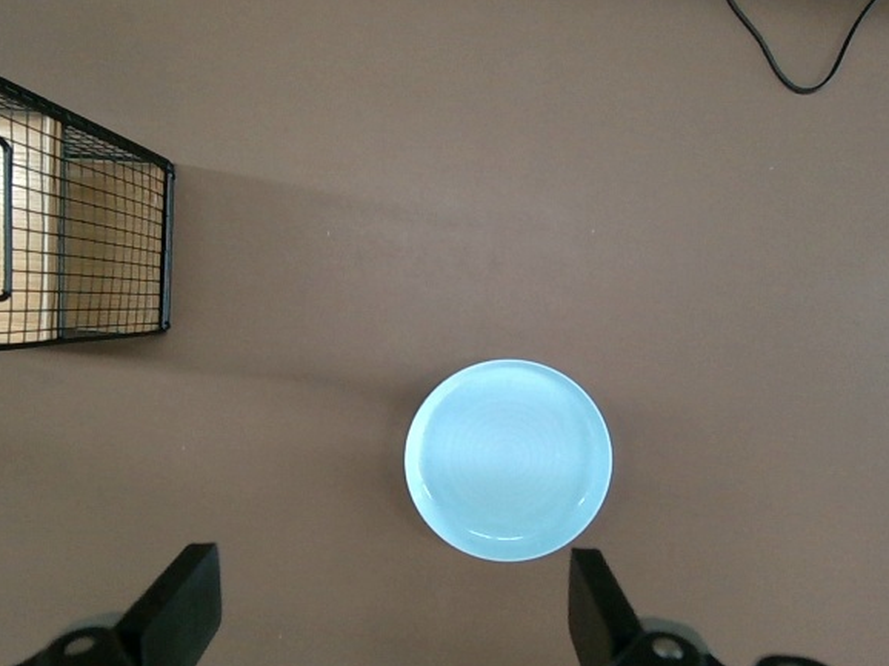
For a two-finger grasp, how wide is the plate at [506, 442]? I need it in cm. 18.4 cm wide.
